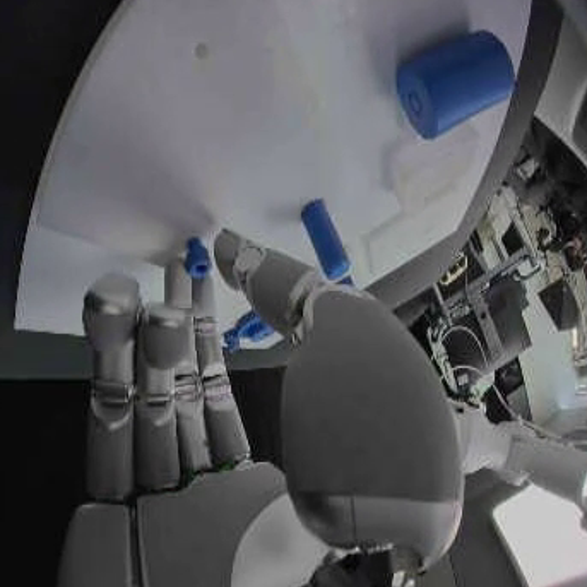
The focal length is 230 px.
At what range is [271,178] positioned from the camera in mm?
118

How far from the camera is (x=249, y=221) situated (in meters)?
0.134

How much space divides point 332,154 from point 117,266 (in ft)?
0.449

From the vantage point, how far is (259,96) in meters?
0.083

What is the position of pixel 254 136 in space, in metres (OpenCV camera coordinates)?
(-0.016, -0.057, 0.095)

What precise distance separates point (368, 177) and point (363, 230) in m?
0.064

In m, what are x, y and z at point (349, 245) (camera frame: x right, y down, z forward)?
(0.057, -0.039, 0.229)

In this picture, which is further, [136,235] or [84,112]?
[136,235]

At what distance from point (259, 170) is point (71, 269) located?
0.116 metres

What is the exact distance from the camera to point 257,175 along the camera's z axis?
11.2 cm

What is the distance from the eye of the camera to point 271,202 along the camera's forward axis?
0.132 m

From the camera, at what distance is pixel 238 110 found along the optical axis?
8.3 cm

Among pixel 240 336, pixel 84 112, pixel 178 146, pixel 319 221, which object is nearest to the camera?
pixel 84 112

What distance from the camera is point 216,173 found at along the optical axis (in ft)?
0.324

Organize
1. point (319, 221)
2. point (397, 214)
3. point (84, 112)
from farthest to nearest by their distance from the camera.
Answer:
point (397, 214) → point (319, 221) → point (84, 112)

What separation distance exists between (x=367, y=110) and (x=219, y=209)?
0.298 ft

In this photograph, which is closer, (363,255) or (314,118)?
(314,118)

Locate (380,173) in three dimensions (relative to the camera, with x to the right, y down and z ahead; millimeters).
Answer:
(65, -71, 158)

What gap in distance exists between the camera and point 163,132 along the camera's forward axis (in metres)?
0.072

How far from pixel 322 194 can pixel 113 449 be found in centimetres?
15.6

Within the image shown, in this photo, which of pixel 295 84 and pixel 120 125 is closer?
pixel 120 125

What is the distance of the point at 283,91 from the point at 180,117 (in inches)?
1.70

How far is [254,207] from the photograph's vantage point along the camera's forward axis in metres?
0.128
